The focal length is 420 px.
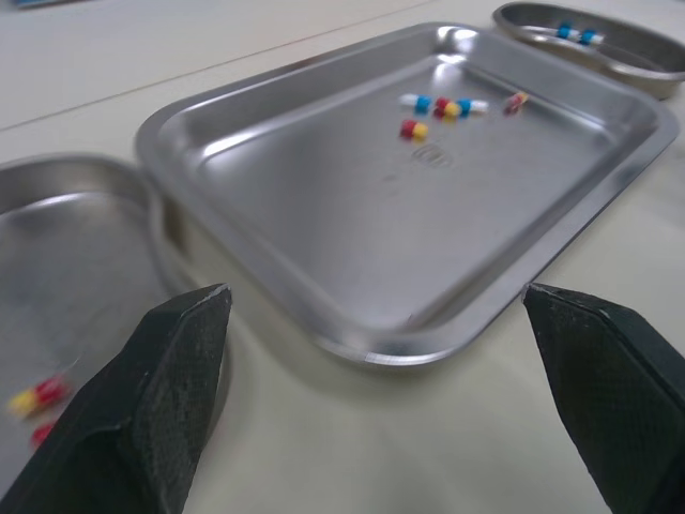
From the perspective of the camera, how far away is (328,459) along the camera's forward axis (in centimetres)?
13.3

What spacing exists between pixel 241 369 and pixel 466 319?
8.3 cm

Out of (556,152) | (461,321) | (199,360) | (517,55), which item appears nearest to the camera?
(199,360)

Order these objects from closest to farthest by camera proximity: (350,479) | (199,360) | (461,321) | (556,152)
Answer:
1. (199,360)
2. (350,479)
3. (461,321)
4. (556,152)

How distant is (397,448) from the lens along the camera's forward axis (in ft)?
0.452

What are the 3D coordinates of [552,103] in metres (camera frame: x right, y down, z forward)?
(0.163, -0.121, 0.324)

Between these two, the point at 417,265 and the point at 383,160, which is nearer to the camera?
the point at 417,265

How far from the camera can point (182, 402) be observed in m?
0.070

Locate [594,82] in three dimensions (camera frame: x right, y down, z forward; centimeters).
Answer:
(18.8, -13.2, 31.0)

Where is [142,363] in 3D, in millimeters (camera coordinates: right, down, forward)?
(-30, 16, 64)

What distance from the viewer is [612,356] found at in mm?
70

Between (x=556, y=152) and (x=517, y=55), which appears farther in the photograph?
(x=517, y=55)

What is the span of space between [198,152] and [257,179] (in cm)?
3.9

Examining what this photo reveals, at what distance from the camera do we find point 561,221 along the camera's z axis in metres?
0.194

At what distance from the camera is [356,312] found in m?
0.174

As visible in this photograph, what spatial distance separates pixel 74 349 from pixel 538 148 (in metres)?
0.282

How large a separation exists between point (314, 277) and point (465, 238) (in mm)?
82

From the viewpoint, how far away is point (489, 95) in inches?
12.87

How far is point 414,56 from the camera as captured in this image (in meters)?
0.348

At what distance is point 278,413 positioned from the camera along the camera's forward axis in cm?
14.1

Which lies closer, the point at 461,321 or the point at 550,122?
the point at 461,321

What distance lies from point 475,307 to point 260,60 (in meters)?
0.276
